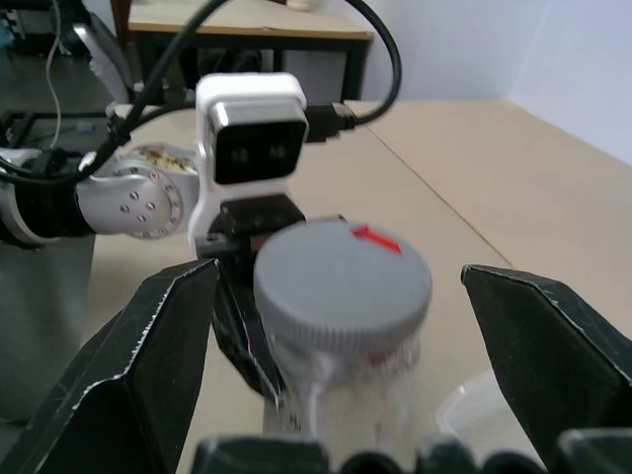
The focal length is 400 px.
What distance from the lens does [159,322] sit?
0.067 m

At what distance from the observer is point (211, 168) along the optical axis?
18.6cm

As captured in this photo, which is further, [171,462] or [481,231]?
[481,231]

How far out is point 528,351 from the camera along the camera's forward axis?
3.05 inches

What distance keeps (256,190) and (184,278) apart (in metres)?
0.127

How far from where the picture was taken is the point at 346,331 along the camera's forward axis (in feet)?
0.295

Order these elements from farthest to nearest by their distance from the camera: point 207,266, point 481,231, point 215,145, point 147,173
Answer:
1. point 481,231
2. point 147,173
3. point 215,145
4. point 207,266

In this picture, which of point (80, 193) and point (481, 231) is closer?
point (80, 193)

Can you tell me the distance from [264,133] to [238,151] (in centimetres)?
1.4

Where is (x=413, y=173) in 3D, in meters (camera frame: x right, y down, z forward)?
(0.142, -0.092, 0.582)

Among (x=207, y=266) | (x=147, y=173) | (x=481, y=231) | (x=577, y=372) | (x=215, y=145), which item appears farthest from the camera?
(x=481, y=231)

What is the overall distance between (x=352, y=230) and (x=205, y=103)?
92 mm

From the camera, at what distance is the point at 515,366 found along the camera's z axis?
0.268 feet

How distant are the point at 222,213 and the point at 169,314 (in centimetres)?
13.3

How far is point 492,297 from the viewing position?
0.296ft

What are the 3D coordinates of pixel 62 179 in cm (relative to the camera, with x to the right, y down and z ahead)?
(-16.5, -3.7, 25.7)

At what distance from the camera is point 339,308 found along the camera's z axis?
0.305ft

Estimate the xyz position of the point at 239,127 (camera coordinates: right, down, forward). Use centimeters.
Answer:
(-3.2, -4.6, 16.6)

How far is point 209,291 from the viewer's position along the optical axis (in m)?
0.092

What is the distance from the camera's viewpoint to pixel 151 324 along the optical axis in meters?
0.065

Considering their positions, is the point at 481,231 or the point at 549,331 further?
the point at 481,231

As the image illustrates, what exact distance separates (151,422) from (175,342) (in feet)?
0.047

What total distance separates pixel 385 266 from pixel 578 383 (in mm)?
50
